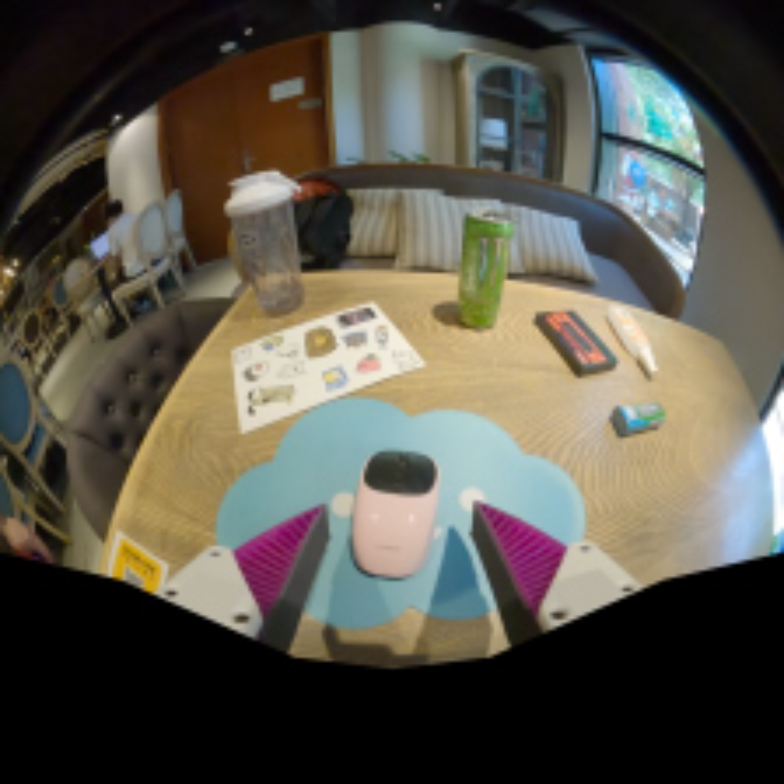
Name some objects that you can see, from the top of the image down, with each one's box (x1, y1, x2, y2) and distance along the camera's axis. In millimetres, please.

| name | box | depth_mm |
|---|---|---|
| clear plastic shaker bottle | [224, 172, 304, 315] | 306 |
| striped pillow | [346, 189, 410, 259] | 1123 |
| white chair | [164, 189, 196, 270] | 2091 |
| black backpack | [294, 189, 354, 270] | 1062 |
| striped pillow | [396, 192, 500, 273] | 985 |
| striped pillow | [504, 203, 598, 284] | 940 |
| green bottle | [458, 214, 514, 329] | 295 |
| white sticker sheet | [231, 301, 424, 434] | 346 |
| white tube | [609, 304, 658, 378] | 366 |
| black rectangular box | [536, 312, 616, 374] | 358 |
| blue cloud-shaped mat | [217, 399, 584, 630] | 271 |
| small battery | [612, 402, 665, 438] | 253 |
| pink computer mouse | [354, 452, 438, 578] | 204 |

